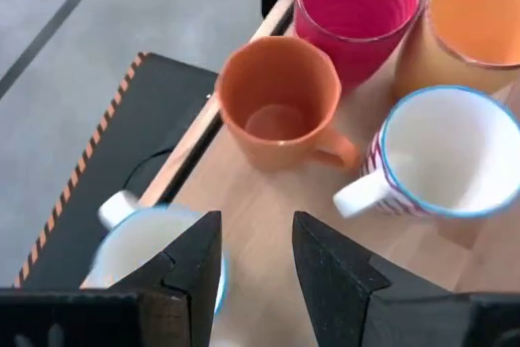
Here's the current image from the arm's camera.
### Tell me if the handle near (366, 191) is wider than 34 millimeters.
no

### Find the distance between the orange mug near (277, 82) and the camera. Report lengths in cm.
27.4 centimeters

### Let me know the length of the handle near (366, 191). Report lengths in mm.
36 millimeters

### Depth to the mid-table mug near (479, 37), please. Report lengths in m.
0.218 meters

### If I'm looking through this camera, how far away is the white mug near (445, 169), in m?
0.191 meters

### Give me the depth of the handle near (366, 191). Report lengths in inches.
8.0 inches

